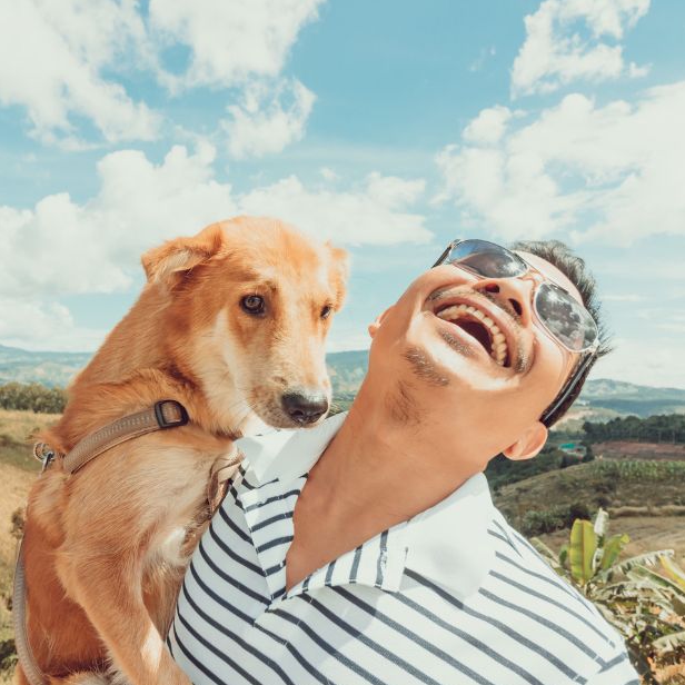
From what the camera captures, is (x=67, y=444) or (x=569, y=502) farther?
(x=569, y=502)

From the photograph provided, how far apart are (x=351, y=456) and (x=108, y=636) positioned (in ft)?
4.85

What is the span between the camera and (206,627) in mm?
2394

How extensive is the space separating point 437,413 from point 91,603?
197cm

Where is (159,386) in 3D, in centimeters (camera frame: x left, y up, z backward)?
(104, -25, -317)

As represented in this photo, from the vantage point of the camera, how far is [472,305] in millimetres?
2753

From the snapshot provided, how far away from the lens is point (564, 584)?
218 cm

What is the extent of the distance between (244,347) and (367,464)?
124 centimetres

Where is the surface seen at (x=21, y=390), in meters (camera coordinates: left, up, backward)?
(8.64, -1.30, -15.02)

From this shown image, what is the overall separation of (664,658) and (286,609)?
45.1 feet

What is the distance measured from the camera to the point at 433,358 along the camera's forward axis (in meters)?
2.42

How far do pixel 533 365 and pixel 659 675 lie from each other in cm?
1320

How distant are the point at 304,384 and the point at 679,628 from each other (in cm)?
1250

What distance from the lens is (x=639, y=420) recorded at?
66.1 meters

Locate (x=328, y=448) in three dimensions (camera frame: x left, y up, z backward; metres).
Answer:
(0.07, -0.55, -2.90)

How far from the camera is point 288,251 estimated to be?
146 inches

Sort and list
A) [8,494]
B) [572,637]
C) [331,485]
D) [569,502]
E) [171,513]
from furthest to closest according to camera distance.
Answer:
[569,502]
[8,494]
[171,513]
[331,485]
[572,637]

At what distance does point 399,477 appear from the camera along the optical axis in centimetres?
247

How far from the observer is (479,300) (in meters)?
2.73

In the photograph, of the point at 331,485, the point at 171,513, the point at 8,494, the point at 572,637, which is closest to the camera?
the point at 572,637

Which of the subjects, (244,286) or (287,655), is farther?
(244,286)

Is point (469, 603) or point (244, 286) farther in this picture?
point (244, 286)

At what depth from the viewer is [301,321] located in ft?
11.6
